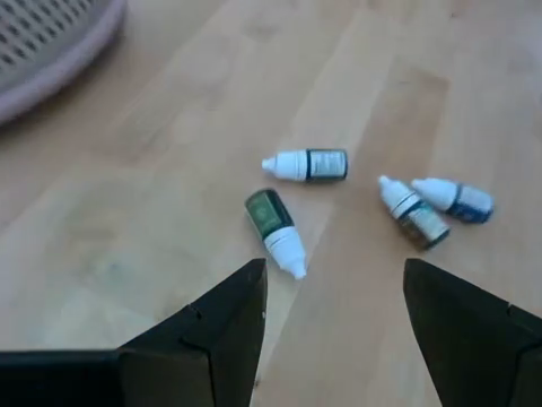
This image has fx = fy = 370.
### Guess how far the surface at [155, 48] is from the lens.
Around 26.0cm.

### Distance of the surface at [541, 122] from the lens?
26.9cm or so.

### Let me know the depth of the surface at [472, 162].
I'd say 24.0cm.

### Which is the more faraway one, the surface at [262, 50] or the surface at [157, 114]?
My answer is the surface at [262, 50].

### How far from the camera would you say the surface at [273, 372] is?
The depth is 16.4cm.

### If I'm looking through this camera, how far away is the surface at [69, 326]?
Close to 16.6cm.

### what's the real distance the surface at [157, 114] to the surface at [273, 372]
About 16.2cm.

